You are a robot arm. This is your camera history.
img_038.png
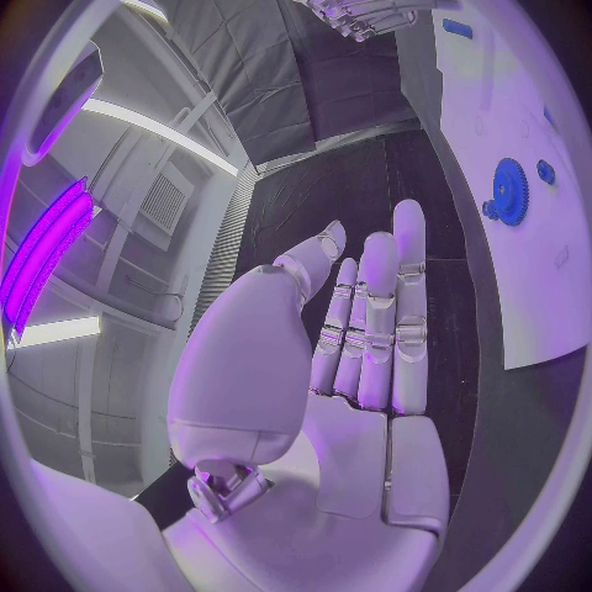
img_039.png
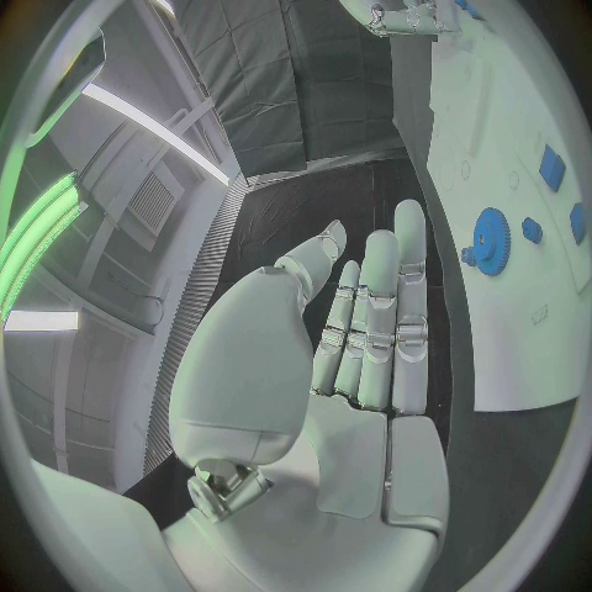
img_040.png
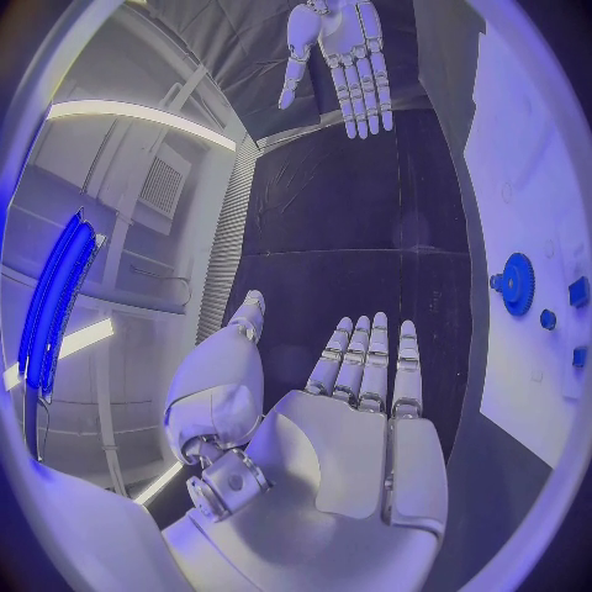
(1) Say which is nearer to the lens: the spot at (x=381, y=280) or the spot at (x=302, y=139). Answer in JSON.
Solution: {"answer": "spot at (x=381, y=280)"}
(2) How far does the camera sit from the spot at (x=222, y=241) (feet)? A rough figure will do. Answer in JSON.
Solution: {"answer_ft": 4}
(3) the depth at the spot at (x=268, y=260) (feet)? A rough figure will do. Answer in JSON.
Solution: {"answer_ft": 3}
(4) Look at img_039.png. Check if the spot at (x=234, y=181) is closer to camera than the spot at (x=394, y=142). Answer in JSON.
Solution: {"answer": false}
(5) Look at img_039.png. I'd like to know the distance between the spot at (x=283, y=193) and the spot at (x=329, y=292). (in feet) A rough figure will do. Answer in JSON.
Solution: {"answer_ft": 3}
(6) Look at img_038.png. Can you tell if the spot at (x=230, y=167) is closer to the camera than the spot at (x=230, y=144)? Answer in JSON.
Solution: {"answer": true}
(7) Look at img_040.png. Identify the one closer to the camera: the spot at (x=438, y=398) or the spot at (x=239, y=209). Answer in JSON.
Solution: {"answer": "spot at (x=438, y=398)"}
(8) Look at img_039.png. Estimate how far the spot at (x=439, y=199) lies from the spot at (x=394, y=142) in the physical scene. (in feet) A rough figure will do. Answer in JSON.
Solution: {"answer_ft": 3}
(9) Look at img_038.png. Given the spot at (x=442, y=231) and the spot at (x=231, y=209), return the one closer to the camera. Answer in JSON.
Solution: {"answer": "spot at (x=442, y=231)"}
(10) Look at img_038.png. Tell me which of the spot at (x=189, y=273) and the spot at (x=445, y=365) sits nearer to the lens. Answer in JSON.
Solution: {"answer": "spot at (x=445, y=365)"}
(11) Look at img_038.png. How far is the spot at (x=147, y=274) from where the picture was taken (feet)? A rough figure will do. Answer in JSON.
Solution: {"answer_ft": 5}
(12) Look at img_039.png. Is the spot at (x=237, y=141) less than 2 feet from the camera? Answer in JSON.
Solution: {"answer": false}
